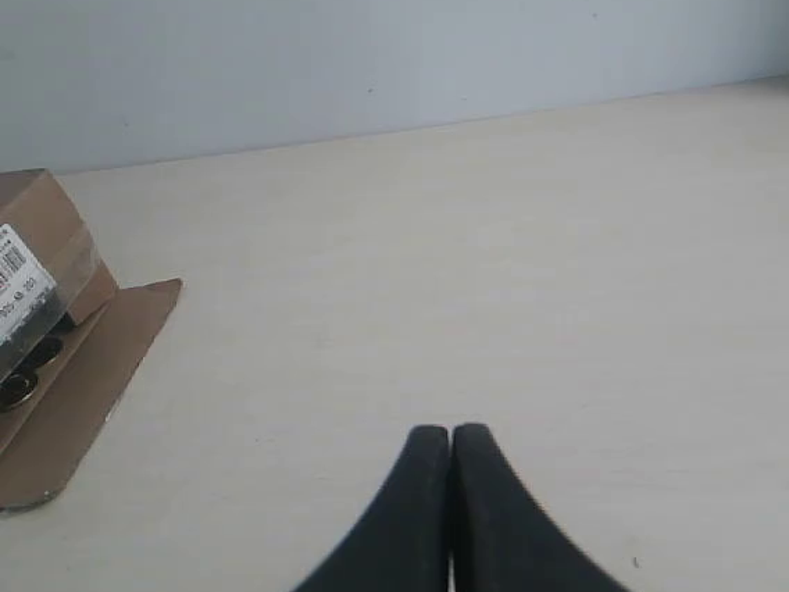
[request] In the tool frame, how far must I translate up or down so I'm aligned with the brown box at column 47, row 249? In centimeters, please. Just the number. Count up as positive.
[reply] -5.3
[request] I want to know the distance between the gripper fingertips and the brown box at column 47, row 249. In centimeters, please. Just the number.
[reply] 38.0
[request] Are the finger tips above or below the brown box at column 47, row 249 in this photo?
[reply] below
